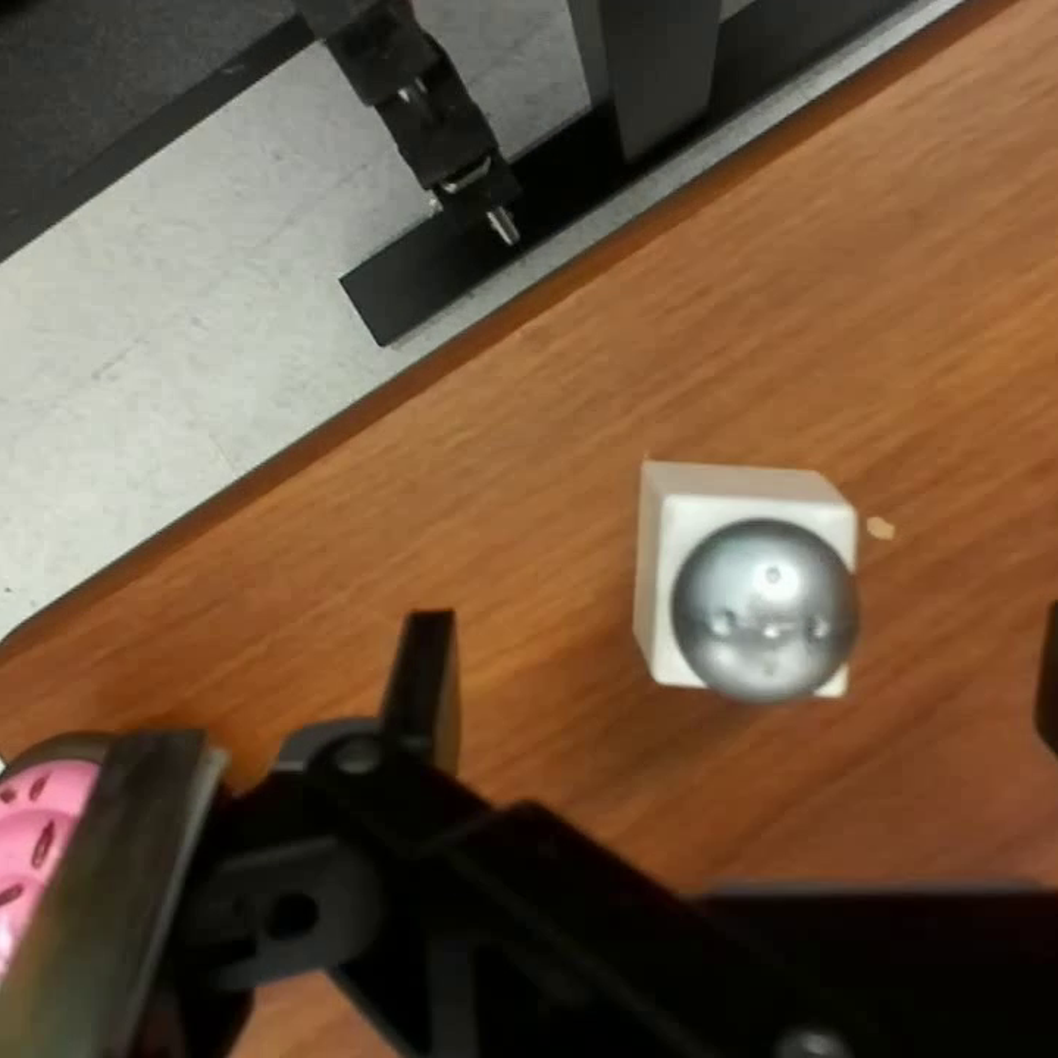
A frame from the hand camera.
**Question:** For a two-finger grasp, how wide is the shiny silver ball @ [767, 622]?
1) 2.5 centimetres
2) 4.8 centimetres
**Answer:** 1) 2.5 centimetres

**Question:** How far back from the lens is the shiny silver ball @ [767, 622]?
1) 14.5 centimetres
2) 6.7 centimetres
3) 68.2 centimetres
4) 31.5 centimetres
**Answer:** 1) 14.5 centimetres

